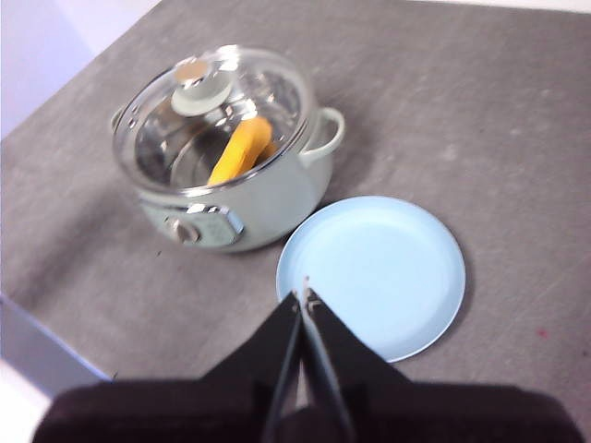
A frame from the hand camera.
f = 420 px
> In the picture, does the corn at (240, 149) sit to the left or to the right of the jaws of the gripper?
Left
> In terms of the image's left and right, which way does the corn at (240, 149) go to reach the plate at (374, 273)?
Right
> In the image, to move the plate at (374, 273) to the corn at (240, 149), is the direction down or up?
Up
